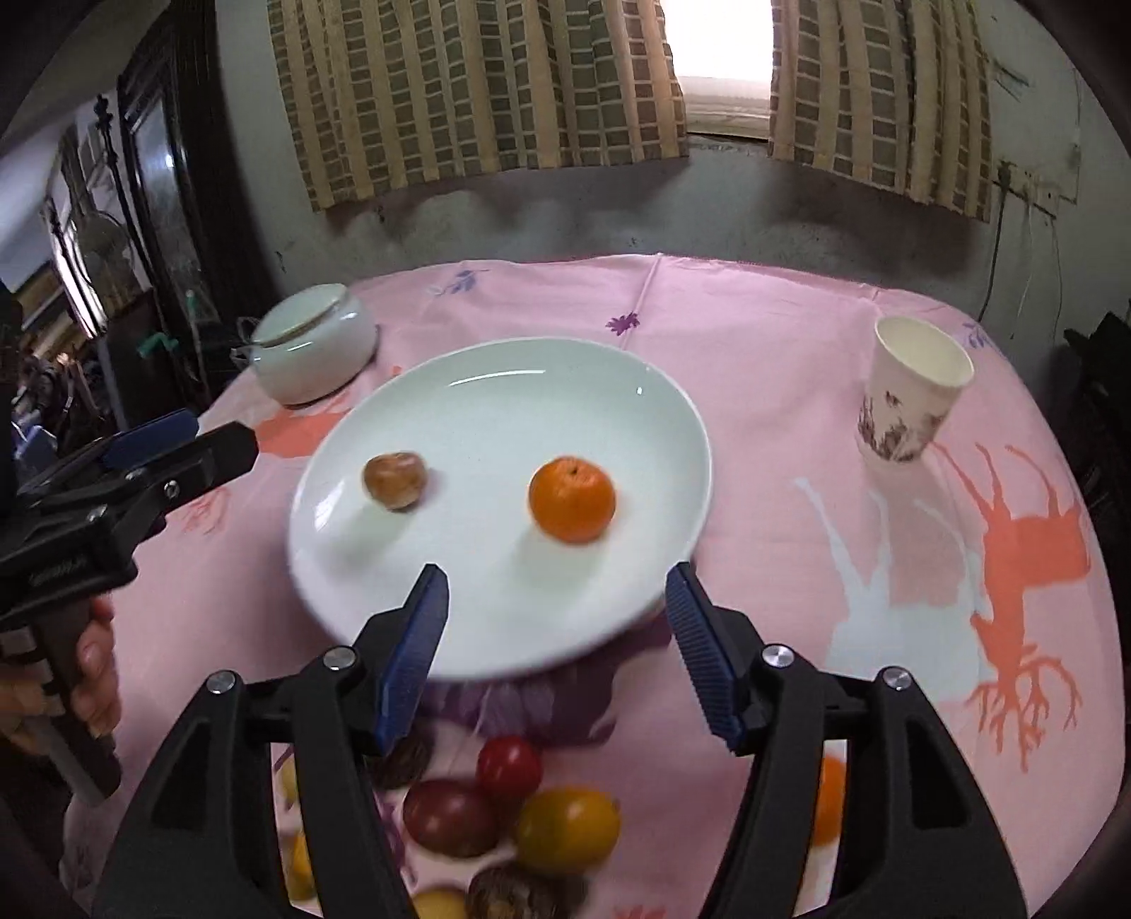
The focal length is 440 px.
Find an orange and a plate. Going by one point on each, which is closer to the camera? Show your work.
Orange: at (571, 493), depth ≈ 21.0 cm
Plate: at (485, 413), depth ≈ 31.1 cm
Comparison: 21.0 < 31.1
Closer: orange
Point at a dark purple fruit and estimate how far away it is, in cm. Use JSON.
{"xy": [449, 818], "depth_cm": 11.4}
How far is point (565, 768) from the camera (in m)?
0.15
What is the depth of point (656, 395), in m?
0.27
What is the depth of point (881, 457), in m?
0.22
